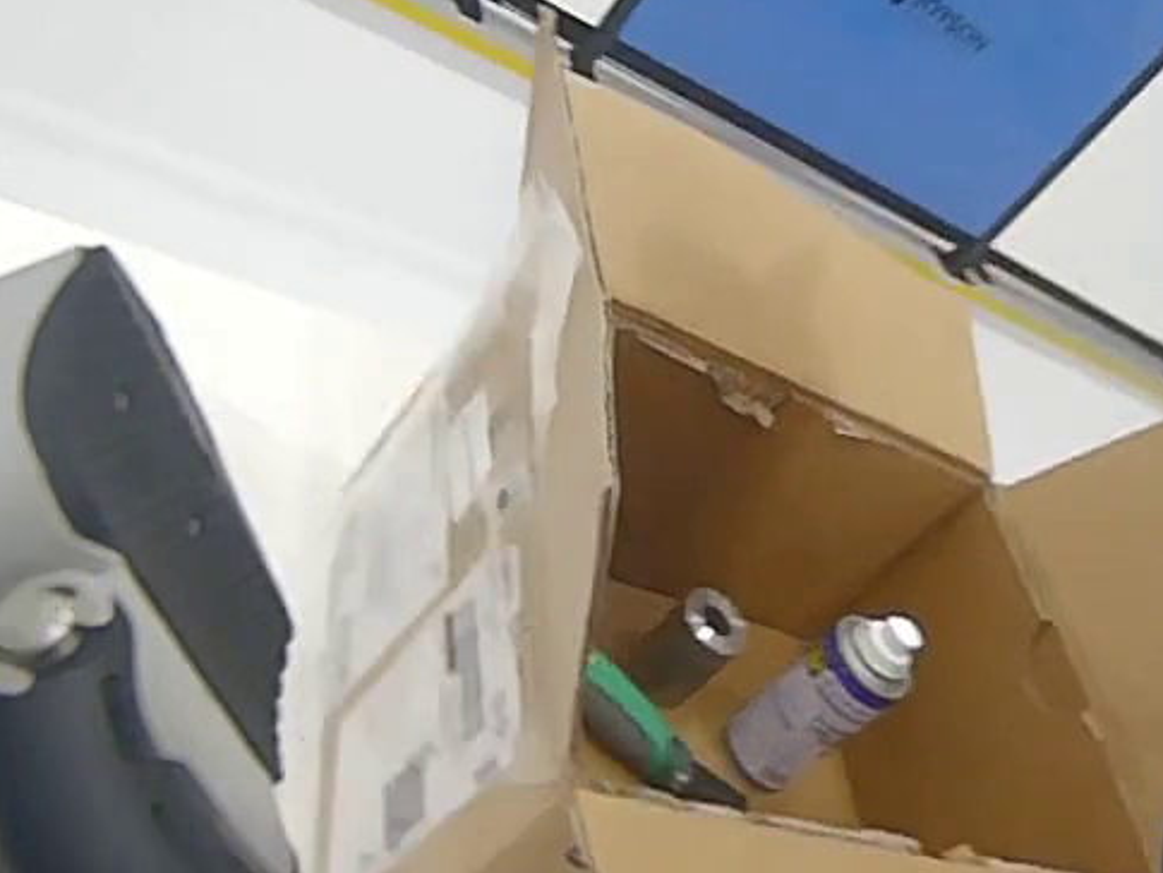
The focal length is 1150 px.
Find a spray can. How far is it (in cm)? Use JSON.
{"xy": [864, 663], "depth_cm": 51.9}
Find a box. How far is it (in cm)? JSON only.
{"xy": [703, 382], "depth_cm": 53.2}
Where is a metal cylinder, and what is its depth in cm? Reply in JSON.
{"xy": [703, 627], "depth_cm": 55.0}
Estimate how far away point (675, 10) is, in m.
2.827
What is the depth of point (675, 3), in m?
2.819
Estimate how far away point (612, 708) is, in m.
0.522
